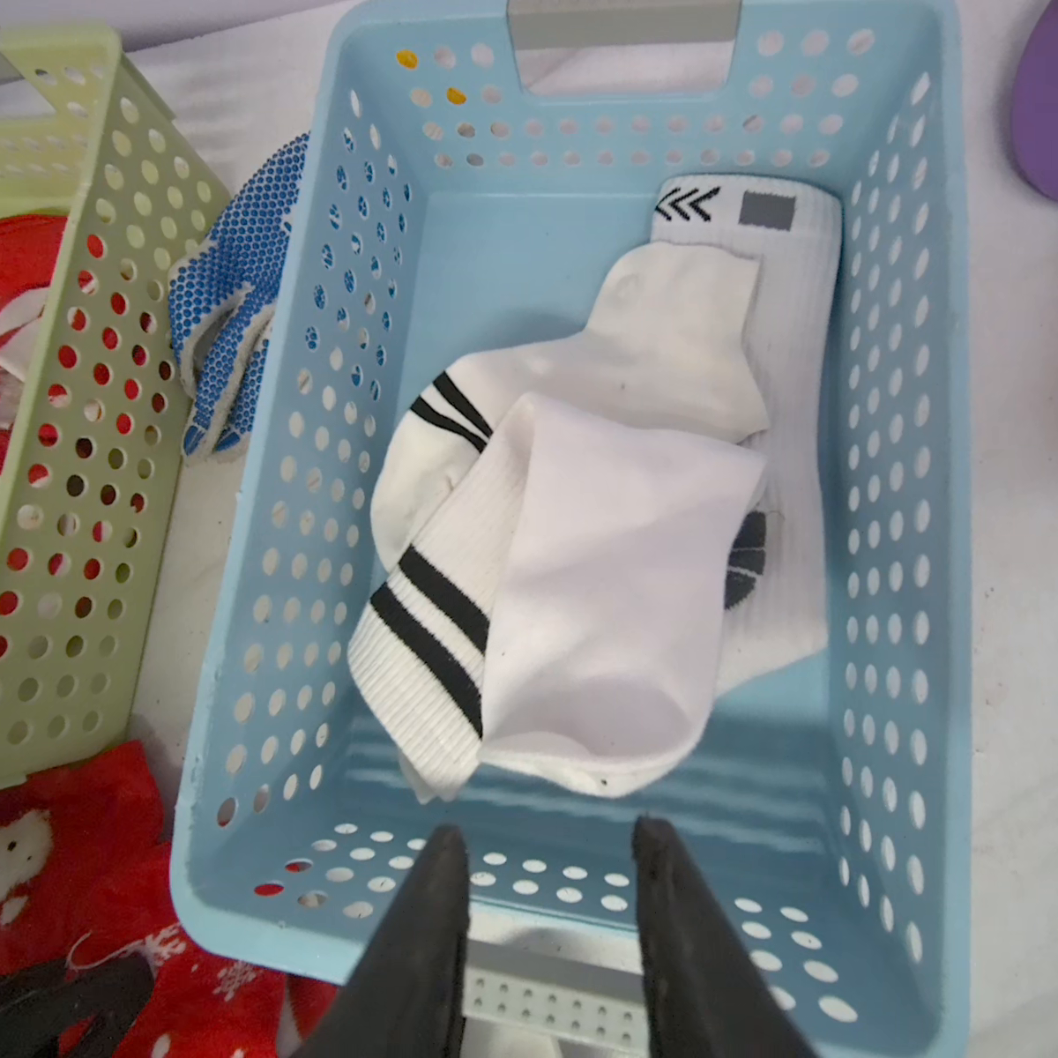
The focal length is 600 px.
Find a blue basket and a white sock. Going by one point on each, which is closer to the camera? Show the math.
Blue basket: at (477, 192), depth ≈ 28.6 cm
White sock: at (777, 222), depth ≈ 24.7 cm
Comparison: 24.7 < 28.6
Closer to the camera: white sock
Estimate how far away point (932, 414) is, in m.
0.170
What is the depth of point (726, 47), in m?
0.215
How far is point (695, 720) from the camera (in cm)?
15.7
